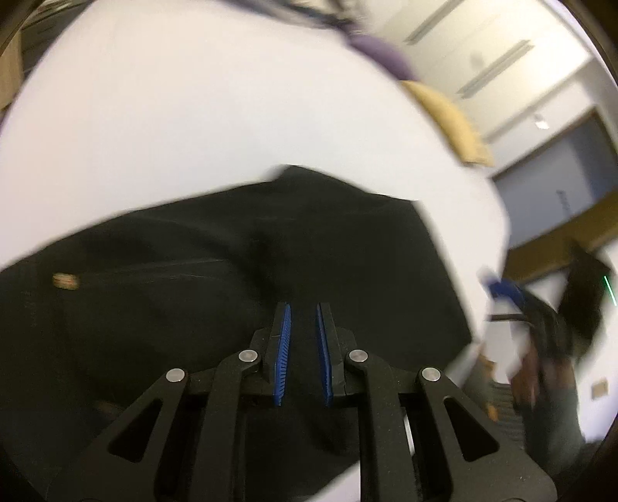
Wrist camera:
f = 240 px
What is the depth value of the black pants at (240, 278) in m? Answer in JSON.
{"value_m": 0.157}
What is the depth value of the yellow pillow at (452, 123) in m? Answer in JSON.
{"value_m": 0.692}
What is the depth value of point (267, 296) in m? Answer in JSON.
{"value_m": 0.160}
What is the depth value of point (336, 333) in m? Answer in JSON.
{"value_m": 0.097}
